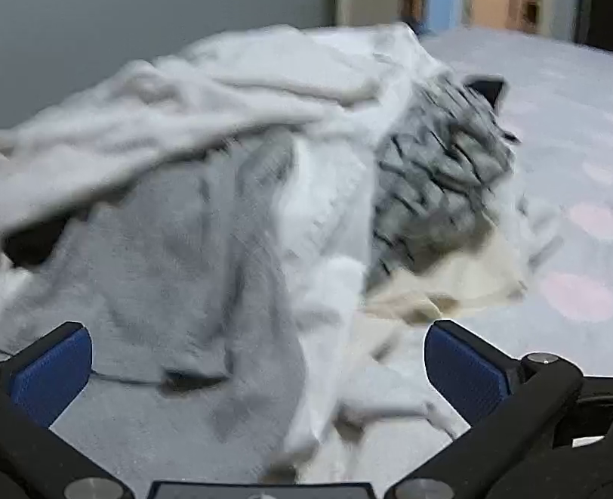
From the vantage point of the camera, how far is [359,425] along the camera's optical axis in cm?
26.4

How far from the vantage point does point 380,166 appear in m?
0.341

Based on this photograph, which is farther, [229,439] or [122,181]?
[122,181]

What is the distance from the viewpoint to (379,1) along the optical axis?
2.198m

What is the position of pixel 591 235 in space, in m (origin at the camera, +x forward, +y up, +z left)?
(0.499, 0.008, -0.277)

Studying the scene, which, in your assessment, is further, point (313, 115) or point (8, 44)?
point (8, 44)

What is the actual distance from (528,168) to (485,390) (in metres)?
0.580

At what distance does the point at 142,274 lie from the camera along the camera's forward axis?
12.11 inches

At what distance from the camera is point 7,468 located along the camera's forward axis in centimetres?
6.8

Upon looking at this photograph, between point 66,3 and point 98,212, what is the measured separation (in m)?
1.227

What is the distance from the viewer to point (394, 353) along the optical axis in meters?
0.320

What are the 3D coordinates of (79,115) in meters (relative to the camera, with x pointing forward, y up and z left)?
(0.351, 0.089, 0.153)

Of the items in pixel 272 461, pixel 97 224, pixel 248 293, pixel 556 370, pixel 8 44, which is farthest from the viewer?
pixel 8 44

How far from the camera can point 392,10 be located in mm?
2368

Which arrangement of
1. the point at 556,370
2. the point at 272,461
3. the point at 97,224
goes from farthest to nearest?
the point at 97,224 > the point at 272,461 > the point at 556,370

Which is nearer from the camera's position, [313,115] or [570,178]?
[313,115]

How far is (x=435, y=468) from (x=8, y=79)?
146.4cm

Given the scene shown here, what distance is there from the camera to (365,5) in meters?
2.093

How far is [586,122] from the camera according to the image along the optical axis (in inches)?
31.73

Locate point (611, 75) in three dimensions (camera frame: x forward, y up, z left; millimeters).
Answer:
(1141, 385, -724)

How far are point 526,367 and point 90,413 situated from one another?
22.2 cm

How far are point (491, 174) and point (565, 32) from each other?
2257 millimetres

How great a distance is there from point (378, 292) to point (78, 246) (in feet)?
0.596
